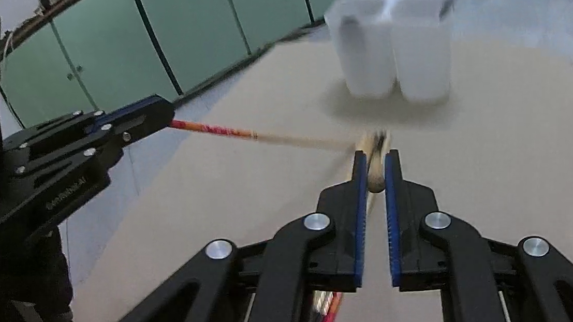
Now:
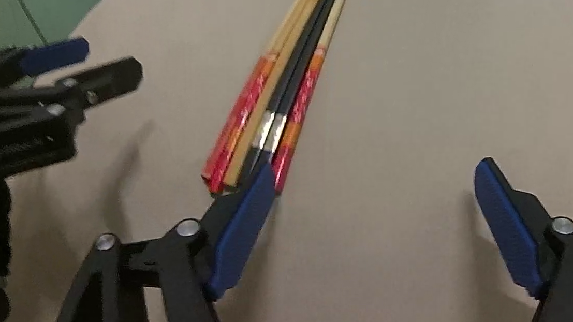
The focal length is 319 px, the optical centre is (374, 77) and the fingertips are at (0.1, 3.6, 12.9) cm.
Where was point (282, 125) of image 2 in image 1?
[329, 299]
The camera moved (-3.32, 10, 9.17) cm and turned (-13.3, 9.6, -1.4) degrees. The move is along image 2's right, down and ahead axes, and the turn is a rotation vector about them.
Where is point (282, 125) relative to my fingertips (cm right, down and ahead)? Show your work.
Same point in image 1: (329, 299)
Lens distortion: too large to triangulate
Estimated depth ≈ 13.6 cm
Right of the camera ≈ -4.1 cm
Down from the camera ≈ 2.1 cm
Offset = (right, down, depth) - fingertips = (-4.1, 2.1, 13.6) - (0.1, 3.6, 12.9) = (-4.2, -1.5, 0.7) cm
Between the fingers? maybe
